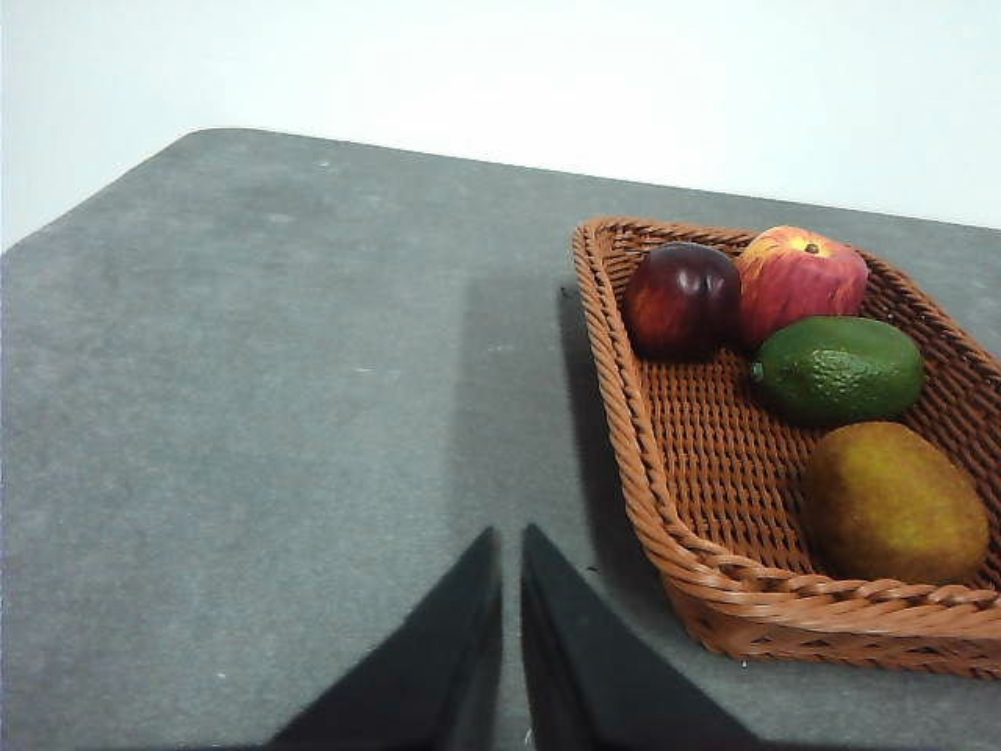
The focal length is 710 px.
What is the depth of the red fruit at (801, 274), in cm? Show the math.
Real span ≈ 6.5 cm
Endpoints: (740, 294), (859, 256)
Span in the image = √((859 - 740)² + (294 - 256)²) = 125 px
Distance = focal length × real span / span in the image = 710 × 6.5 / 125 = 36.9 cm
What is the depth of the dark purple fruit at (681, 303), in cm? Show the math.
Real span ≈ 6.4 cm
Endpoints: (681, 243), (681, 362)
Span in the image = 362 - 243 = 119 px
Distance = focal length × real span / span in the image = 710 × 6.4 / 119 = 38.2 cm
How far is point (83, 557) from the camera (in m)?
0.247
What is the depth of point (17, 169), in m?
0.696
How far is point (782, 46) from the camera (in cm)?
64.9
